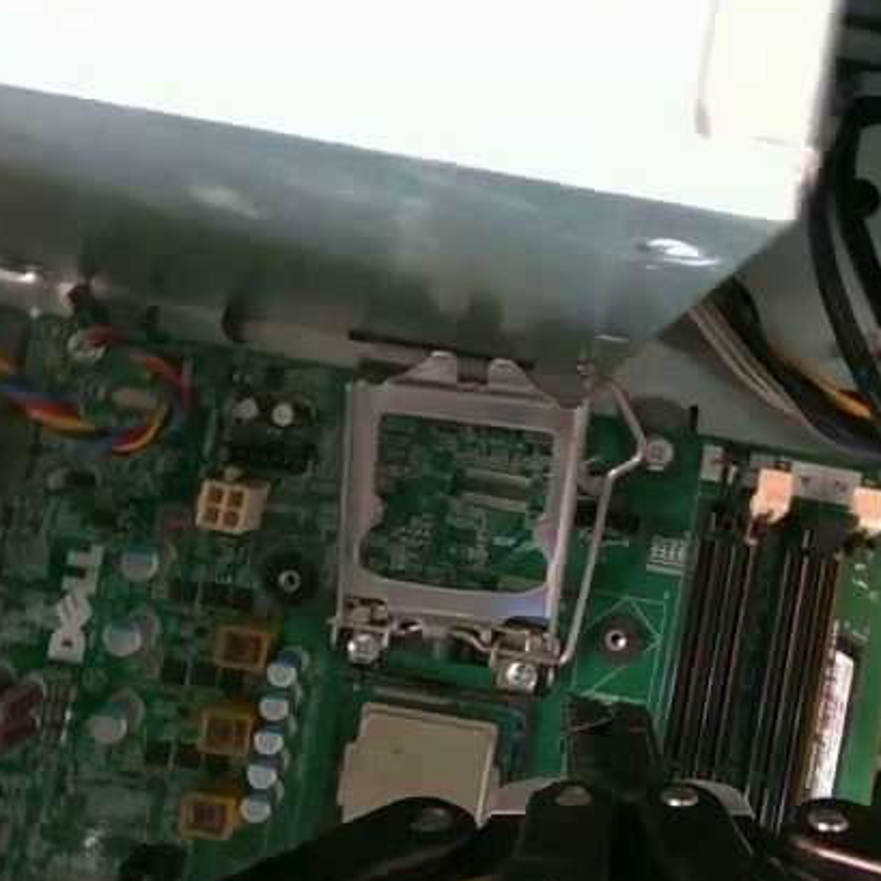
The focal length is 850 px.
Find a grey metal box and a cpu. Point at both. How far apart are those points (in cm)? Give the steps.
Grey metal box: pixel (302, 197), depth ≈ 7.3 cm
Cpu: pixel (418, 765), depth ≈ 18.5 cm
Gap in the image plane ≈ 9.7 cm
Depth gap = 18.5 − 7.3 = 11.2 cm
Total distance = √(gap in the image plane² + depth gap²) = √(9.7² + 11.2²) = 14.8 cm
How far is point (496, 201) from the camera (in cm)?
6.3
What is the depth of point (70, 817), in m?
0.19
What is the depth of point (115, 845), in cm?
18.9
